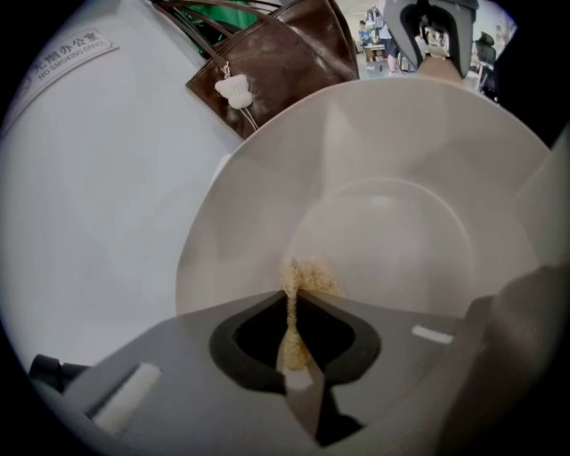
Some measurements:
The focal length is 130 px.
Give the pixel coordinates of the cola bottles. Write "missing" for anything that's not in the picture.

missing

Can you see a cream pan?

yes

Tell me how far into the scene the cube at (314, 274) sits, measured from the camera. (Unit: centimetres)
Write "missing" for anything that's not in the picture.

missing

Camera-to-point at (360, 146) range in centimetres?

12.8 centimeters

